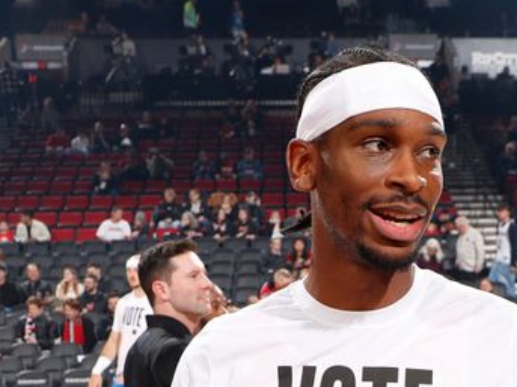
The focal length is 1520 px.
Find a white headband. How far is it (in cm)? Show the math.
Location: (365, 97)
Endpoints: (300, 112), (428, 83)
Apparent size = sqrt((428 - 300)^2 + (112 - 83)^2) = 131 px
Real size ≈ 14.6 cm
Depth = focal length * real size / apparent size = 1520 * 14.6 / 131 = 169.4 cm
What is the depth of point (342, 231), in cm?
170.2
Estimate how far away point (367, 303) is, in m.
1.707
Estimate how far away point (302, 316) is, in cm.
172.1
